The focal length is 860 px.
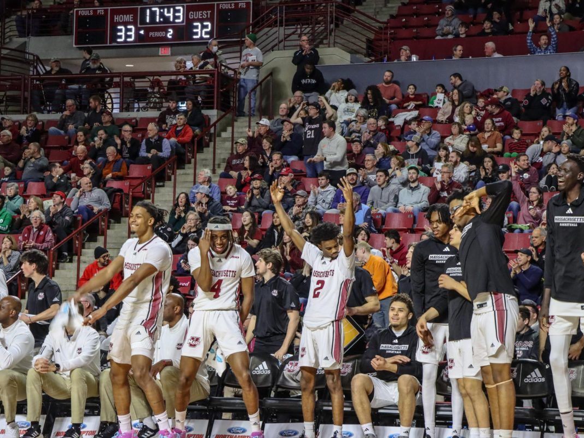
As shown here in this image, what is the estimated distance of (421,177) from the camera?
1393cm

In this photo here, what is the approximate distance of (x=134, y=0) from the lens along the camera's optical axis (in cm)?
2283

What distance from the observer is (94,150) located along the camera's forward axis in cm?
1686

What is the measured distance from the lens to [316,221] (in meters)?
10.00

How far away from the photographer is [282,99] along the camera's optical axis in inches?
745

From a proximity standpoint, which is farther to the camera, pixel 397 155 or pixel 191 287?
pixel 397 155

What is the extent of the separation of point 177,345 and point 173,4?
1371cm

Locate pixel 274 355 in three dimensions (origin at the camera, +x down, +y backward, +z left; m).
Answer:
(1.42, -8.93, 0.18)

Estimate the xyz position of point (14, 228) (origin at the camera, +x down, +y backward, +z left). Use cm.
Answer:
(17, -1494, 481)

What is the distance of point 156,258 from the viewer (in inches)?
300

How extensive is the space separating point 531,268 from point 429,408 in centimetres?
331

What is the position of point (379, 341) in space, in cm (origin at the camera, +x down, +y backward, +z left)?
(119, -833, -85)

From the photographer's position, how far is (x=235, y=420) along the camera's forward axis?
849 centimetres

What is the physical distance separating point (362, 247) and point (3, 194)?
8.24 meters

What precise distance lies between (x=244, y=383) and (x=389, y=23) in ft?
46.3

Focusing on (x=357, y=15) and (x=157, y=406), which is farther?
(x=357, y=15)

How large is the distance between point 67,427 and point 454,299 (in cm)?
415

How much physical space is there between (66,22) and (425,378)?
1847 cm

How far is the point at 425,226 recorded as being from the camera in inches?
497

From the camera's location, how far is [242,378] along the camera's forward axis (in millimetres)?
7662

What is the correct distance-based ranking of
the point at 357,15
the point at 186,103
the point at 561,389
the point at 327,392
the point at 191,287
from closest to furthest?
the point at 561,389 < the point at 327,392 < the point at 191,287 < the point at 186,103 < the point at 357,15

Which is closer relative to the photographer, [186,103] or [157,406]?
[157,406]

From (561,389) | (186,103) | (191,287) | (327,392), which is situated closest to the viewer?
(561,389)
